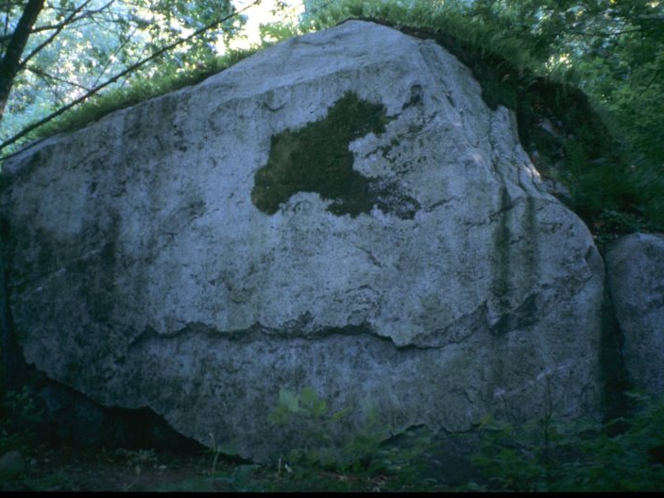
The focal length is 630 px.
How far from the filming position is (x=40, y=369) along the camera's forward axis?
438 cm

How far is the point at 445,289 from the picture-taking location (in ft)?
11.6

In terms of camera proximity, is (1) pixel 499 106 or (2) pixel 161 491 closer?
(2) pixel 161 491

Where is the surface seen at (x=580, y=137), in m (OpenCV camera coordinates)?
(1.75, -0.79, 4.48)

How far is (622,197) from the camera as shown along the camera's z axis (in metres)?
4.04

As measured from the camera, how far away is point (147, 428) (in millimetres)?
4130

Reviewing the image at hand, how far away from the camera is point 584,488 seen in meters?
2.65

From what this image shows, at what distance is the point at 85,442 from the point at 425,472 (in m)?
2.34

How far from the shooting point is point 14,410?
4.19 meters

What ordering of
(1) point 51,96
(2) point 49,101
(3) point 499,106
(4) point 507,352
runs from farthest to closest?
(2) point 49,101 > (1) point 51,96 > (3) point 499,106 > (4) point 507,352

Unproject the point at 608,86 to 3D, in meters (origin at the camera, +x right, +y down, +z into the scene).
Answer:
(2.93, -1.72, 6.73)

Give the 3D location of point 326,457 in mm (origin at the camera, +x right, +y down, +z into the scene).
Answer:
(-26, 970, 2941)

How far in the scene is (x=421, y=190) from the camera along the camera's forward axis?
368 centimetres

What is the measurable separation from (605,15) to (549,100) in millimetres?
1134

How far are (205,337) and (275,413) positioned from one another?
1.34 meters

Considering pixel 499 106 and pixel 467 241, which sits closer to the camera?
pixel 467 241

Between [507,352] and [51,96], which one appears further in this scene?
[51,96]

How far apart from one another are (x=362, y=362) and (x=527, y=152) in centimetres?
184

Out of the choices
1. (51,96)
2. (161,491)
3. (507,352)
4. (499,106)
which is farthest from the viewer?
(51,96)

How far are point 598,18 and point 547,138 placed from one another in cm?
111

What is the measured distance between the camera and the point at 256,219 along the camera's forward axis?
400 centimetres

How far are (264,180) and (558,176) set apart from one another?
1909 millimetres

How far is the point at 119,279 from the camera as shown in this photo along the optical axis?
14.0 feet
